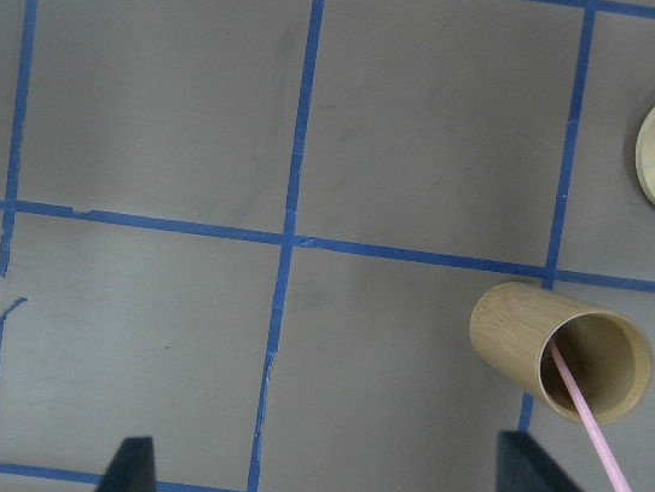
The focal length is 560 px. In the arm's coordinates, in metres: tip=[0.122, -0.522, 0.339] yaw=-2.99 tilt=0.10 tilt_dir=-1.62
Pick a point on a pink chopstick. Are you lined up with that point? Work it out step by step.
Pink chopstick: pixel (620, 485)
Going straight down, the gripper lands at: (288, 303)
Gap right in the picture ≈ 0.195 m
Gap up in the picture ≈ -0.095 m
Picture right, in the arm's axes = (cos(yaw), sin(yaw)) = (cos(-2.99), sin(-2.99)) = (-0.989, -0.151)
Picture up, in the arm's axes = (-sin(yaw), cos(yaw)) = (0.151, -0.989)
Move = gap right * picture right + gap up * picture up = 0.195 * (-0.989, -0.151) + (-0.095) * (0.151, -0.989) = (-0.207, 0.065) m
Target = tip + move = (0.122, -0.522) + (-0.207, 0.065) = (-0.085, -0.457) m
Distance to move = sqrt((-0.207)^2 + 0.065^2) = 0.217 m
Lined up (within 0.02 m)? 0.217 >= 0.02, so no
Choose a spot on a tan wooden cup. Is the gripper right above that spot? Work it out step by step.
Tan wooden cup: pixel (517, 316)
Going straight down, the gripper lands at: (288, 303)
Gap right in the picture ≈ 0.173 m
Gap up in the picture ≈ -0.004 m
Picture right, in the arm's axes = (cos(yaw), sin(yaw)) = (cos(-2.99), sin(-2.99)) = (-0.989, -0.151)
Picture up, in the arm's axes = (-sin(yaw), cos(yaw)) = (0.151, -0.989)
Move = gap right * picture right + gap up * picture up = 0.173 * (-0.989, -0.151) + (-0.004) * (0.151, -0.989) = (-0.172, -0.022) m
Target = tip + move = (0.122, -0.522) + (-0.172, -0.022) = (-0.050, -0.544) m
Distance to move = sqrt((-0.172)^2 + (-0.022)^2) = 0.173 m
Lined up (within 0.02 m)? 0.173 >= 0.02, so no
